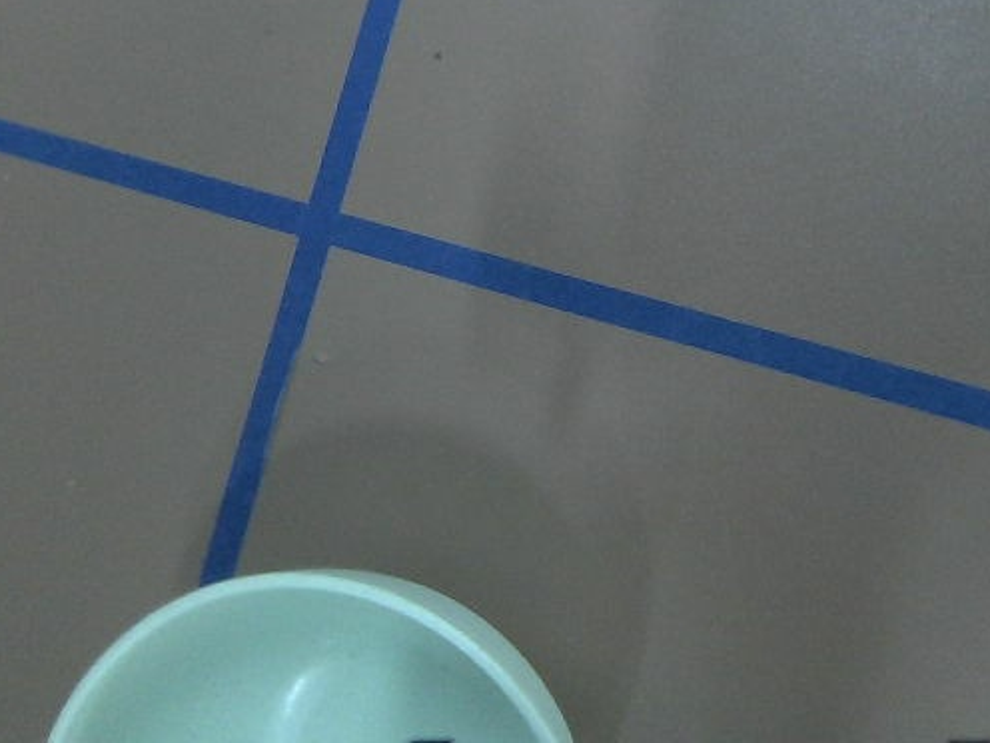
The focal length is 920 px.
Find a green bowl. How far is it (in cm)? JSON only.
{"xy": [310, 654], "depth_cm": 24.8}
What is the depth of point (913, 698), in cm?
24.1
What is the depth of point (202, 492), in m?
0.271
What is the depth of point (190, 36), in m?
0.281
